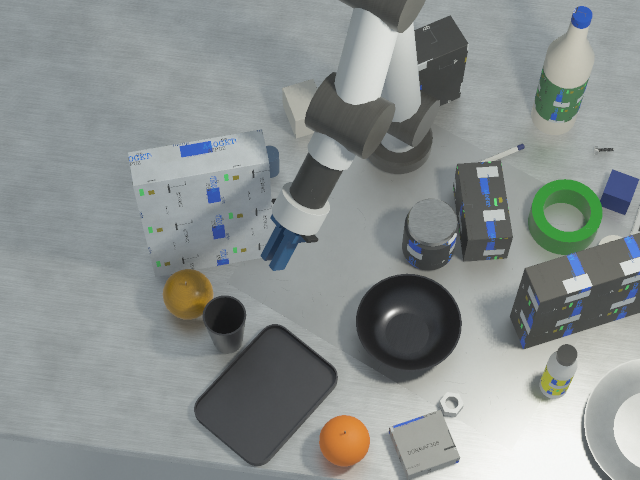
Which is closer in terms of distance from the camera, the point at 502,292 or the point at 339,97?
the point at 339,97

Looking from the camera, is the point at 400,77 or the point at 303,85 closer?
the point at 400,77

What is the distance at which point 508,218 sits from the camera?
2294 mm

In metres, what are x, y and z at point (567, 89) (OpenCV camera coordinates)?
(0.394, -0.240, 2.320)

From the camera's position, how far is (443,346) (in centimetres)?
226.6

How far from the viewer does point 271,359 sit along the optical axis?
2.275m

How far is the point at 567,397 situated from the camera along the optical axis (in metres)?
2.252

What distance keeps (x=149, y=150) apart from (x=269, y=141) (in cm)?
40.3

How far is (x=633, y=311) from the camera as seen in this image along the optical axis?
2.295 metres

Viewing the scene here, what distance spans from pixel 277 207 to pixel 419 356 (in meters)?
0.379

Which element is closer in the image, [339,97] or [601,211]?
[339,97]

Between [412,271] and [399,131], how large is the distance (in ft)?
0.743

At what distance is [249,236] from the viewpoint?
2.273 metres

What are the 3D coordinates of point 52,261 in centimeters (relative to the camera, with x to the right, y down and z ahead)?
(-43.2, 3.5, 235.0)

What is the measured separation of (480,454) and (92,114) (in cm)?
86.7

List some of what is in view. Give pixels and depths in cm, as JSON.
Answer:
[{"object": "bottle", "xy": [559, 372], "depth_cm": 215.9}, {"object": "block", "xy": [619, 192], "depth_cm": 235.3}]

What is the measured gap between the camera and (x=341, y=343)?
7.511 feet

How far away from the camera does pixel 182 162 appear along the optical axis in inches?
81.47
